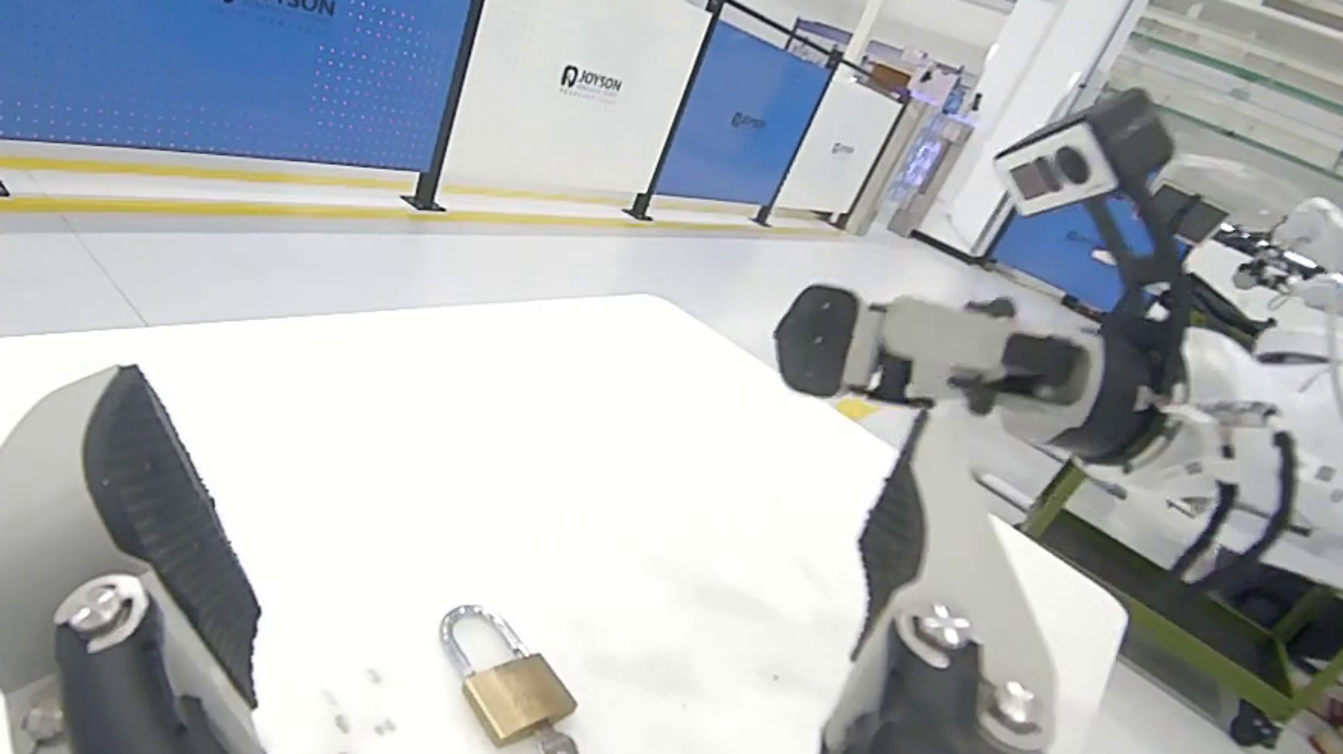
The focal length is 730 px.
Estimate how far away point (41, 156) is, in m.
1.88
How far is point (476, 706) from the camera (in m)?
0.34
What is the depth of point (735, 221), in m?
4.39
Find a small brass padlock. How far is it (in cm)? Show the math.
Pixel: (519, 701)
Edge pixels: (474, 714), (545, 661)
Size in pixels = √((545 − 474)² + (714 − 661)²) = 89 px
Real size ≈ 4.3 cm
Distance from the camera = focal length × real size ÷ size in pixels = 730 × 4.3 ÷ 89 = 35.3 cm
